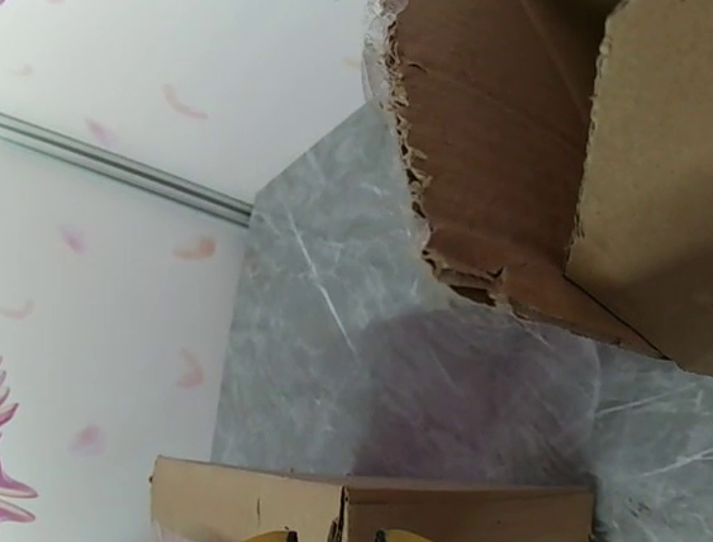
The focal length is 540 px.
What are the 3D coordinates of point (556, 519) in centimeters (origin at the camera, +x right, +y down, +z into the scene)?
(9.3, 11.2, 21.1)

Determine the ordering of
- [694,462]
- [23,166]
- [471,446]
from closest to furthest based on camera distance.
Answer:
[694,462] → [471,446] → [23,166]

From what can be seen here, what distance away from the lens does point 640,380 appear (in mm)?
246

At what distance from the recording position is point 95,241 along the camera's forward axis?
0.730 metres

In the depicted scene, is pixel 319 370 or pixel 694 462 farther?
pixel 319 370

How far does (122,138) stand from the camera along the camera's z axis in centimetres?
71.7

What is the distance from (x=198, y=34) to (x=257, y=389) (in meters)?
0.414

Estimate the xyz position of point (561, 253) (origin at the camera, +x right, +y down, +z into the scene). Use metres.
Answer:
(0.034, -0.003, 0.085)

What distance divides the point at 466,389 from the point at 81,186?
66.1cm

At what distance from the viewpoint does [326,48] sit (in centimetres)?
53.7

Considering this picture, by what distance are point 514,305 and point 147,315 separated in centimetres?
75.1

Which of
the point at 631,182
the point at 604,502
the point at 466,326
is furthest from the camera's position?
the point at 466,326

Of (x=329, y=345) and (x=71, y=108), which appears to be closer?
(x=329, y=345)

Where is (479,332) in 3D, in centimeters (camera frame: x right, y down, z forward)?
(8.4, 4.2, 35.9)

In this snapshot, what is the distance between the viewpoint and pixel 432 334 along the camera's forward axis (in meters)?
0.399

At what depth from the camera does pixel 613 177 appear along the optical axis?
63mm

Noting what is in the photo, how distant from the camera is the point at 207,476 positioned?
0.252 metres

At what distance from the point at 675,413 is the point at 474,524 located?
0.410 feet

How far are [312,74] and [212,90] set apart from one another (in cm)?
13.3

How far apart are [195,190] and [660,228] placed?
0.820 m

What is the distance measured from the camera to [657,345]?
0.285 ft

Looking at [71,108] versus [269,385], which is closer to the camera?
[269,385]

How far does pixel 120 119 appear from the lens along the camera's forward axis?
67.5 centimetres
